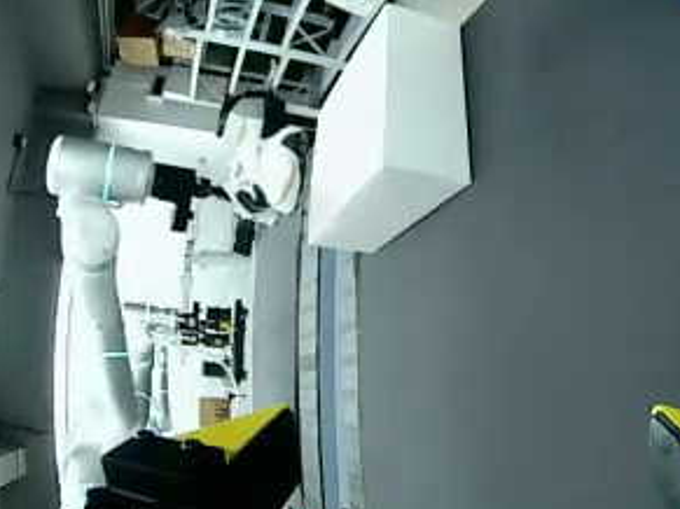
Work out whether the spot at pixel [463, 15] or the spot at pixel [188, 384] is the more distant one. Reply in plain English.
The spot at pixel [188, 384] is deeper.
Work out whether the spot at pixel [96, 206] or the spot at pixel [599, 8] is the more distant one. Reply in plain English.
The spot at pixel [96, 206] is deeper.
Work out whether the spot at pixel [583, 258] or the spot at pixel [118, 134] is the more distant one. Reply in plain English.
The spot at pixel [118, 134] is deeper.
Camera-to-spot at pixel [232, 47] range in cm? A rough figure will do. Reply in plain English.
Somewhere near 457 cm.
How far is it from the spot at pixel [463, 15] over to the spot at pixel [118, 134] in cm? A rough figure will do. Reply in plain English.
395 cm
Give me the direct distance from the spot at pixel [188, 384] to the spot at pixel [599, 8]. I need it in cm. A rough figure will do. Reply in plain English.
About 451 cm apart.
